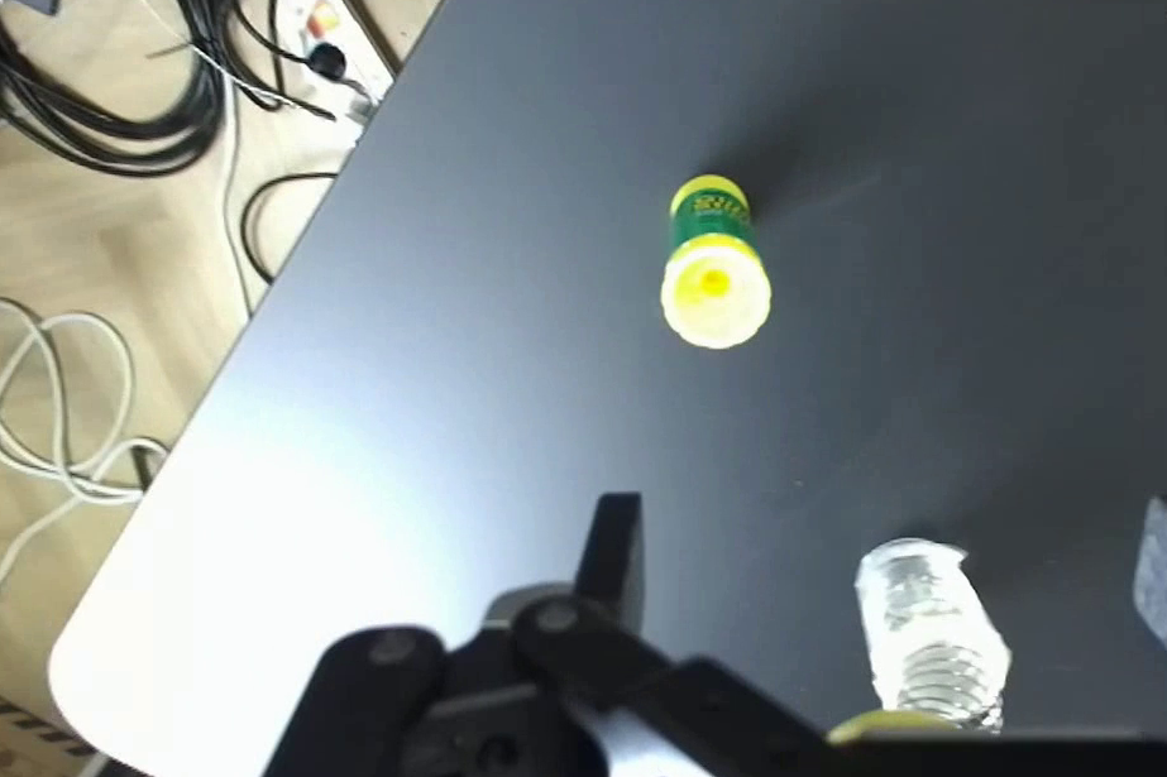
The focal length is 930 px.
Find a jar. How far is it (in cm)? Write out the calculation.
Position in the image: (928, 622)
Edges: (868, 650), (993, 626)
Size in the image = √((993 - 868)² + (650 - 626)²) = 127 px
Actual size ≈ 5.4 cm
Distance = focal length × actual size / size in the image = 930 × 5.4 / 127 = 39.5 cm
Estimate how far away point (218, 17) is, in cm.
100.4
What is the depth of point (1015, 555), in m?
0.447
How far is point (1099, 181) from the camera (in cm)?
37.4
